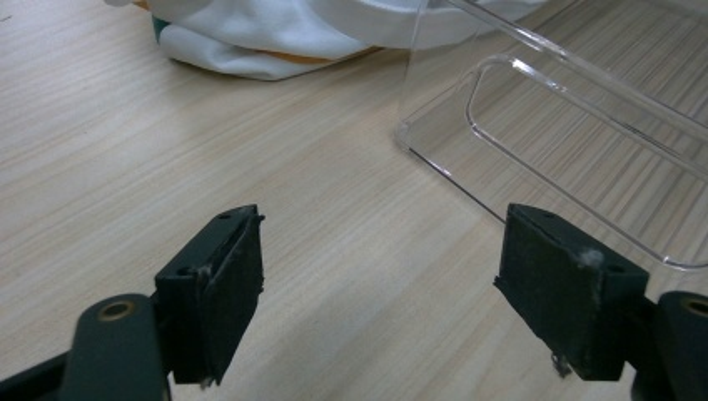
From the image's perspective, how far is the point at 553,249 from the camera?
75 mm

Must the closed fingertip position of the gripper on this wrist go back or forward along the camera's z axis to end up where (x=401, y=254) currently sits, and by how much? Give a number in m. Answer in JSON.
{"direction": "forward", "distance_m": 0.037}

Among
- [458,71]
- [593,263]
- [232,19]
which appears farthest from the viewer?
[458,71]

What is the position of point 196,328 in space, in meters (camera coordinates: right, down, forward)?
(-0.029, 0.023, 0.066)

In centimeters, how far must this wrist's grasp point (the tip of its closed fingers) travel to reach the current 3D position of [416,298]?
4.4

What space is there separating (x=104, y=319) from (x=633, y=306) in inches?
3.65

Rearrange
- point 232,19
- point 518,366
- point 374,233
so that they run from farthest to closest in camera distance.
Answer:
point 232,19, point 374,233, point 518,366

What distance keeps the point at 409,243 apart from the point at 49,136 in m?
0.181

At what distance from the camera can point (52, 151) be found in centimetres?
17.1

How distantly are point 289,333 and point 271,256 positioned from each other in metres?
0.032

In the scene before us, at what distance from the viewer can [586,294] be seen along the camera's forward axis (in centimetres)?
6.6

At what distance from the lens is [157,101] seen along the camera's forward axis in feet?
0.632

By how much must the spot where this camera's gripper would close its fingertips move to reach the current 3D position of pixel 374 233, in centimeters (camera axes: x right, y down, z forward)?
(-0.1, 0.6, 4.2)

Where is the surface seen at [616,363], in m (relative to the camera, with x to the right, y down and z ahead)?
(0.049, 0.030, 0.067)

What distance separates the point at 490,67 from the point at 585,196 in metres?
0.097

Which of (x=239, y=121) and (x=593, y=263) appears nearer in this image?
(x=593, y=263)

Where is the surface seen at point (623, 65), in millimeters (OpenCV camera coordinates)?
(171, -86, 228)

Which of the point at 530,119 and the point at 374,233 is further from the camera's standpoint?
the point at 530,119

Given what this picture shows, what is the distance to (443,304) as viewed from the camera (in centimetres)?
14.0

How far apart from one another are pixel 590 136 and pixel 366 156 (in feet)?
0.400

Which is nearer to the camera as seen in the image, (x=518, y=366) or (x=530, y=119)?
(x=518, y=366)

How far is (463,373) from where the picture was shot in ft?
0.416

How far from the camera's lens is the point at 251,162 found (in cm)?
17.3

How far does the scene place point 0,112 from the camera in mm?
182

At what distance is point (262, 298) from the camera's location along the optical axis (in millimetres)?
138

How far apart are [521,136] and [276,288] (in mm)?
146

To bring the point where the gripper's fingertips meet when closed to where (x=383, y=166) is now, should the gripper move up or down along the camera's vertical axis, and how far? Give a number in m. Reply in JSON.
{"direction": "up", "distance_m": 0.024}
